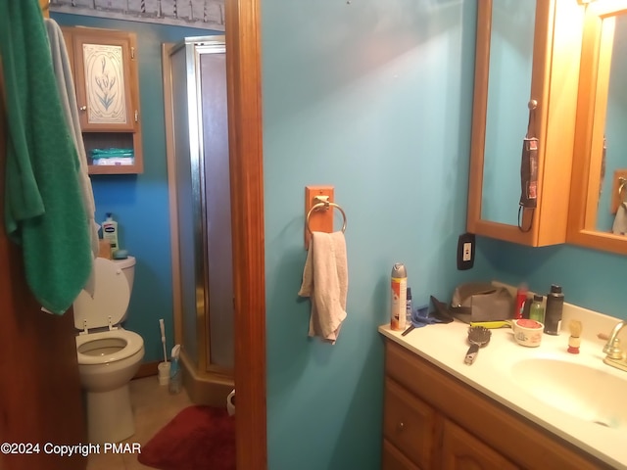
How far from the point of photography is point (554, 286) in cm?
149

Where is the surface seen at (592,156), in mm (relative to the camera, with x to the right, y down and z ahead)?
(840, -238, 1402)

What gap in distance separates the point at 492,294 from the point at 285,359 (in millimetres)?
754

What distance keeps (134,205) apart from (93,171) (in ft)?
1.01

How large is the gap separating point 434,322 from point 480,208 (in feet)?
1.42

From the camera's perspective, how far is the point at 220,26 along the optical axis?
9.04 feet

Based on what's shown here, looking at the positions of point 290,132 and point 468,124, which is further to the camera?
point 468,124

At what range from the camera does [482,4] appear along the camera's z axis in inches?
60.3

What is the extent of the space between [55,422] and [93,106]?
153 cm

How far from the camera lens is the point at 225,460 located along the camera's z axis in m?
2.08

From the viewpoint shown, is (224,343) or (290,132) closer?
(290,132)

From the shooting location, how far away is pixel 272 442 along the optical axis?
1.45 m

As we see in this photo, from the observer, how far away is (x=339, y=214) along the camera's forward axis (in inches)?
56.4

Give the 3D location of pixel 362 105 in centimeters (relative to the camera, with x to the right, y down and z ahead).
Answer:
(15, -39, 141)

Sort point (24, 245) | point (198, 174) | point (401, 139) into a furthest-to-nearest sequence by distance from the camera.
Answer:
point (198, 174), point (401, 139), point (24, 245)

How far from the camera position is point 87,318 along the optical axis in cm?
244

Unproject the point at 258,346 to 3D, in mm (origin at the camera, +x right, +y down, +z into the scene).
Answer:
(-163, 327, 1367)

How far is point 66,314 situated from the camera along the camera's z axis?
5.84 feet

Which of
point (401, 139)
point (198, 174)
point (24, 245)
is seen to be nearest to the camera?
point (24, 245)

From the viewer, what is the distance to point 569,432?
974 millimetres

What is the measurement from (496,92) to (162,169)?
6.21 ft

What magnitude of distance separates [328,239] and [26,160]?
0.81m

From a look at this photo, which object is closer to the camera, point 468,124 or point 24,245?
point 24,245
